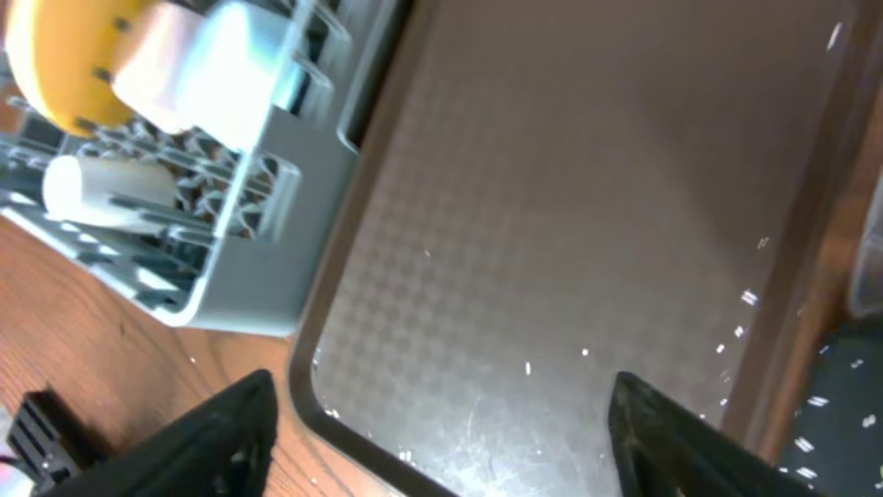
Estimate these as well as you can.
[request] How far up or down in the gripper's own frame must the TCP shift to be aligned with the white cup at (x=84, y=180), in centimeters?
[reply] down by 3.7 centimeters
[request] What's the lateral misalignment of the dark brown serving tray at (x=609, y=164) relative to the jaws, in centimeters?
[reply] right by 10.9 centimeters
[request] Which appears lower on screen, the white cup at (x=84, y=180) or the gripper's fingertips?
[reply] the gripper's fingertips
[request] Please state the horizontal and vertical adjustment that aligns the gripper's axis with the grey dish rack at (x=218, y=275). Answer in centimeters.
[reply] left by 14.9 centimeters / down by 7.1 centimeters
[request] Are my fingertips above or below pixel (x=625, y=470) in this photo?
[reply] above
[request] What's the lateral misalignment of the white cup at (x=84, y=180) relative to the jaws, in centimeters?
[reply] left by 31.2 centimeters
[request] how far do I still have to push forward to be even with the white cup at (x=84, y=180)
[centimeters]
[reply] 30.4 centimeters
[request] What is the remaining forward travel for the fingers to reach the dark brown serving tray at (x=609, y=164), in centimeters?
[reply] 21.3 centimeters
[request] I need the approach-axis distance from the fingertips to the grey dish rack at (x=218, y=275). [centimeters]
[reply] 19.2 centimeters
